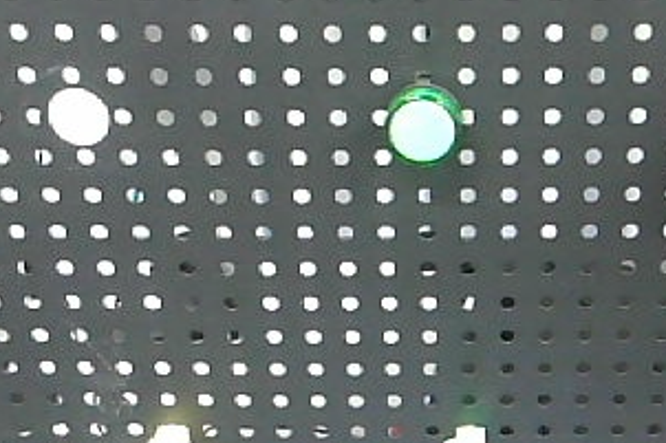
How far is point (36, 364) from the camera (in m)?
0.453
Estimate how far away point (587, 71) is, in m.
0.392
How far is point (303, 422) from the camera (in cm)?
46.1
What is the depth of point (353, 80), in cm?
39.4
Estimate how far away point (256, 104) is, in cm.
39.5
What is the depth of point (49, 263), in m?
0.428
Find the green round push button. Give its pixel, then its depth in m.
(424, 126), 0.389 m
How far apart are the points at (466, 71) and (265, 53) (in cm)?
7.2
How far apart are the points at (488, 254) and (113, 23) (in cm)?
16.2
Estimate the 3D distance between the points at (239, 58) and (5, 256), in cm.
13.1
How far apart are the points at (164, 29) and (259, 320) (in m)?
0.121
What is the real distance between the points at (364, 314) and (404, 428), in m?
0.057
